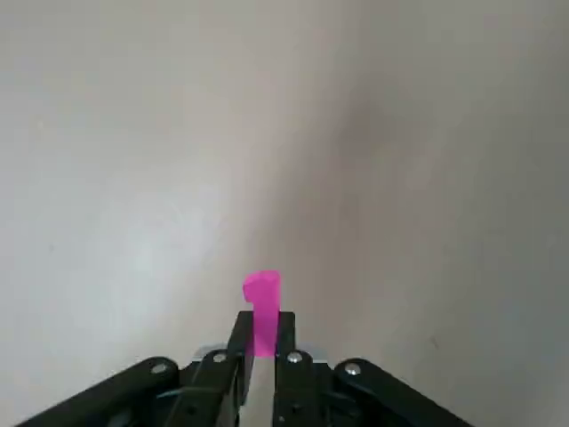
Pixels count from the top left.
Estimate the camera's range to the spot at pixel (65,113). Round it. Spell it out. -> Twenty-five centimetres.
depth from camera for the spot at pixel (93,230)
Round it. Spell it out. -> Twenty-six centimetres.
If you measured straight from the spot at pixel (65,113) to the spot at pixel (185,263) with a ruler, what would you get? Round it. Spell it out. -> Fourteen centimetres.
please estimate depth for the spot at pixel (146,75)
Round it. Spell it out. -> Twenty-four centimetres.
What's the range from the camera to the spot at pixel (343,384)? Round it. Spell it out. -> Ten centimetres.
